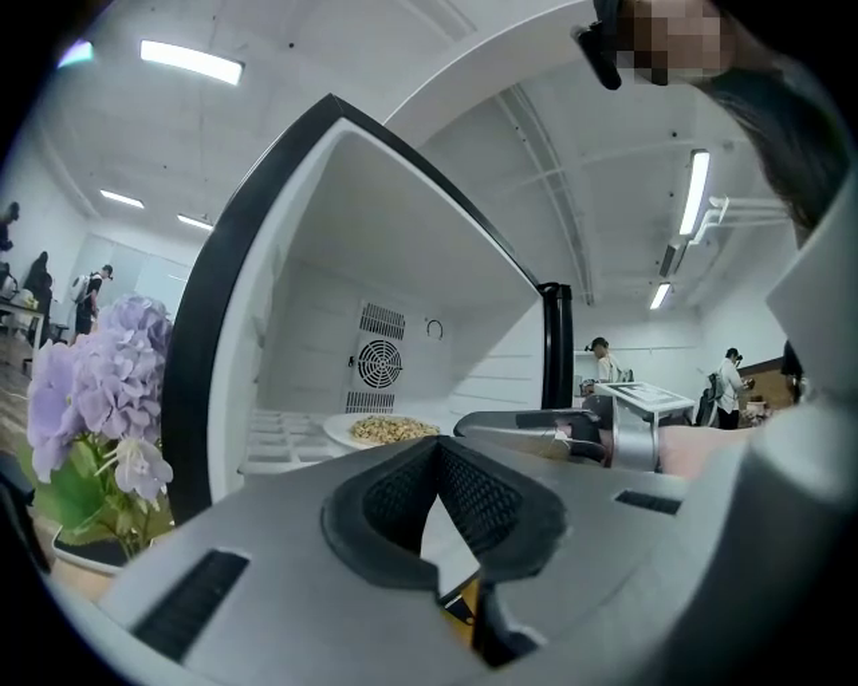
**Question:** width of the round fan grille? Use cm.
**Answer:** 7.3 cm.

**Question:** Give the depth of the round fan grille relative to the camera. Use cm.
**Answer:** 32.1 cm.

